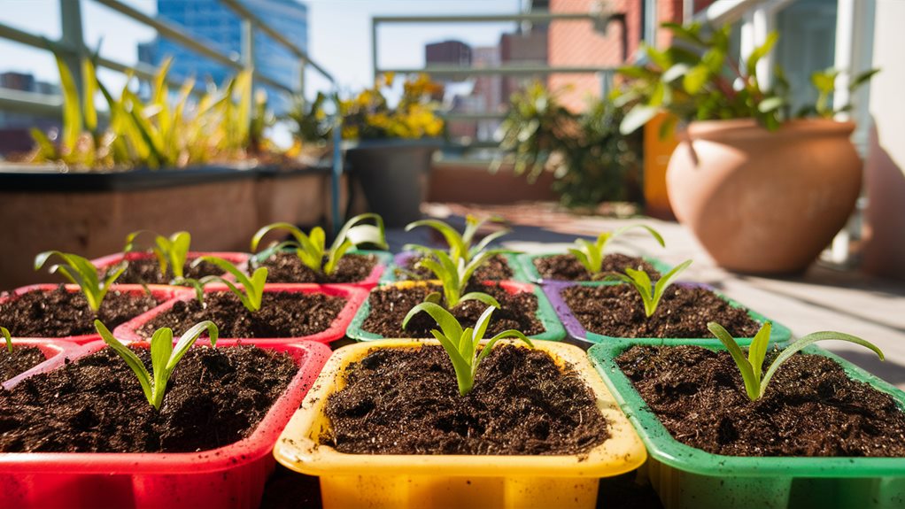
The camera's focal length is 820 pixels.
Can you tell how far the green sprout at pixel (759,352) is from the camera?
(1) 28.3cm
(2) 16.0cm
1
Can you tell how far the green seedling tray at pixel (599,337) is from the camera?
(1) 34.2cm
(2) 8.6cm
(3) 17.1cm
1
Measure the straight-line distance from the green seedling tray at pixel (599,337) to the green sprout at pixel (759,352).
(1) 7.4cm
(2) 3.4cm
1
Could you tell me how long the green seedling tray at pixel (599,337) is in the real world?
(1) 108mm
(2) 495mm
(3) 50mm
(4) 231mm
1
